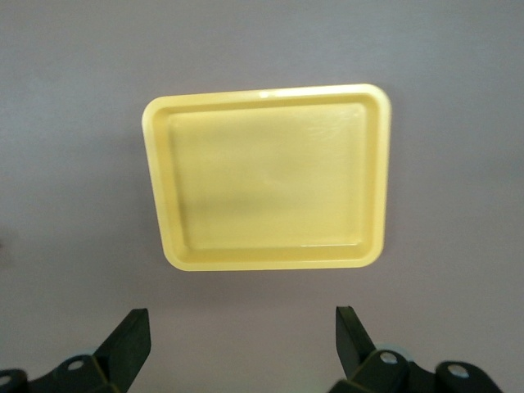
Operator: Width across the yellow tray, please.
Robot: Close to 0.332 metres.
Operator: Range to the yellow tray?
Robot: It's about 0.474 metres away.
